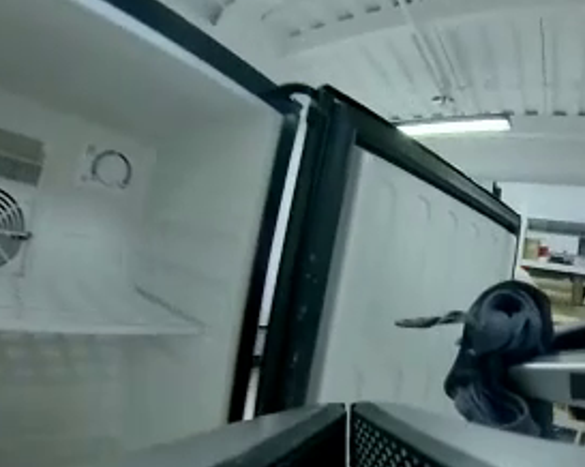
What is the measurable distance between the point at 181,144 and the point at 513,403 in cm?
39.2

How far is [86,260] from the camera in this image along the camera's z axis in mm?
353

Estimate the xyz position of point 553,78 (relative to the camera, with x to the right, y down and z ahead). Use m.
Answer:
(2.023, -1.267, 1.924)

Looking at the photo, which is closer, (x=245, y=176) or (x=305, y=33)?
(x=245, y=176)

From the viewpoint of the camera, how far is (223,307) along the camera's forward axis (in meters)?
0.27

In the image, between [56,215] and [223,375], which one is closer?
[223,375]

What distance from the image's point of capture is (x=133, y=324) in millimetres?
245

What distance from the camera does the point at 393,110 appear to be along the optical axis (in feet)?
10.60

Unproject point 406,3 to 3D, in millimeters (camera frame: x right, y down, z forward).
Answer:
(704, -1536, 1790)

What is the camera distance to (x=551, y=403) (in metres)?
0.16

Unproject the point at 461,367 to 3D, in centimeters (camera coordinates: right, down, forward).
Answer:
(12.2, 9.9, 20.6)

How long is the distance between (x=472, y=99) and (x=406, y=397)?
3.11 metres

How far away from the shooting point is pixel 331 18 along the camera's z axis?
2.23 metres

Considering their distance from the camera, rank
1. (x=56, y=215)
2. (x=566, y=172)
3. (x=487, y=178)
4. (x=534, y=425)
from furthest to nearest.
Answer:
1. (x=487, y=178)
2. (x=566, y=172)
3. (x=56, y=215)
4. (x=534, y=425)

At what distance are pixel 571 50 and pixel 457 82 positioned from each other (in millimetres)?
991

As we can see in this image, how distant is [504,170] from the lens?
295.1 cm

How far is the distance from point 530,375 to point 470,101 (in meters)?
3.22

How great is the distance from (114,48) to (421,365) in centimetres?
42.6

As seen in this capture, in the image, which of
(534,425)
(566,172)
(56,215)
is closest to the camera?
(534,425)

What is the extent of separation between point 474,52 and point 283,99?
8.431 feet

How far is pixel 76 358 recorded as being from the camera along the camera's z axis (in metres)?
0.35

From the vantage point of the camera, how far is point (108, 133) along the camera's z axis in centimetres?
35.7
